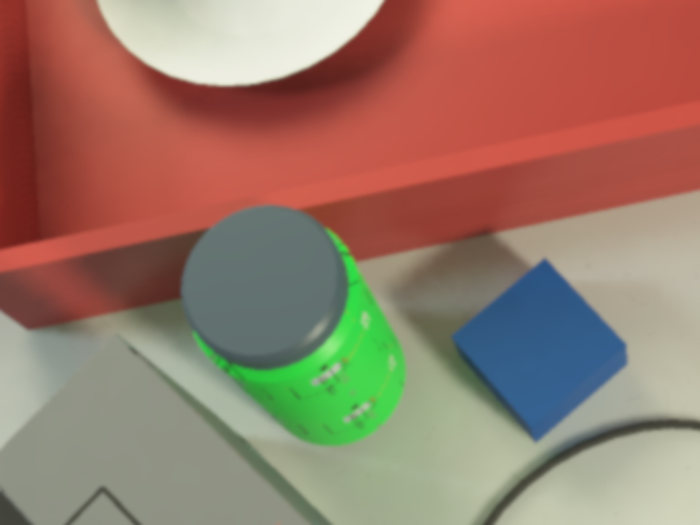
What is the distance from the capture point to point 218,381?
0.642 m

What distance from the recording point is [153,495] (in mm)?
455

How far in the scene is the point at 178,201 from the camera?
2.211 feet

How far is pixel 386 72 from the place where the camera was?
67.6cm

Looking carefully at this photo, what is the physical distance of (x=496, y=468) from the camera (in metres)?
0.603

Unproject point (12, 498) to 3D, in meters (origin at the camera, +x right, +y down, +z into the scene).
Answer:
(-0.112, 0.078, 0.464)

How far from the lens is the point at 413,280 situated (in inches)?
25.18

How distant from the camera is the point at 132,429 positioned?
46.4cm

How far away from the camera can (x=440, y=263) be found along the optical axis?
64.0 cm

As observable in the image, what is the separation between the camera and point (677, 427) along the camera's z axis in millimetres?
590
